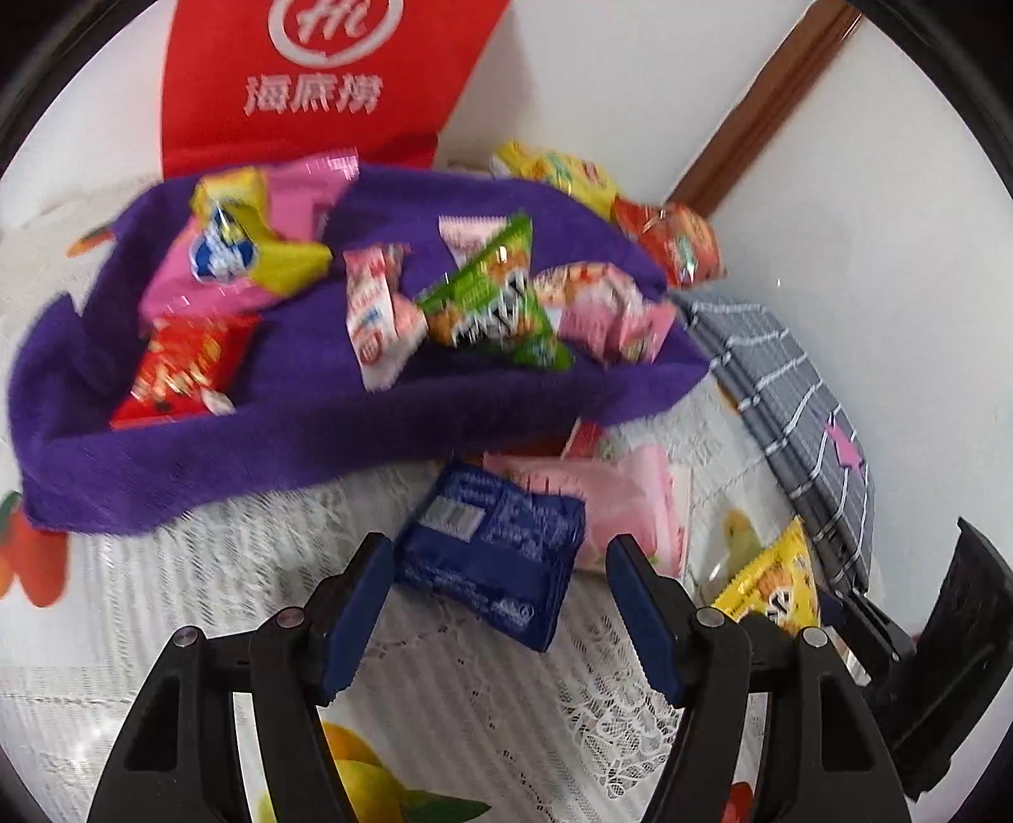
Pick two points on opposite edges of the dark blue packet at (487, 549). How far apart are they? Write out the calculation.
Actual size: about 4.4 cm
Edge pixels: (469, 607), (509, 481)
Size in pixels = sqrt((509 - 469)^2 + (607 - 481)^2) = 132 px
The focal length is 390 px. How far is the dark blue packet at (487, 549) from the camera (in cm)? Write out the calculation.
Distance from the camera = focal length * actual size / size in pixels = 390 * 4.4 / 132 = 13.0 cm
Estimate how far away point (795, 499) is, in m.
0.246
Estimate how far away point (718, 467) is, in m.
0.231
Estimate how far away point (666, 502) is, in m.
0.137
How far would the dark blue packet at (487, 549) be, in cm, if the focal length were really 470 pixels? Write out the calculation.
Distance from the camera = focal length * actual size / size in pixels = 470 * 4.4 / 132 = 15.7 cm
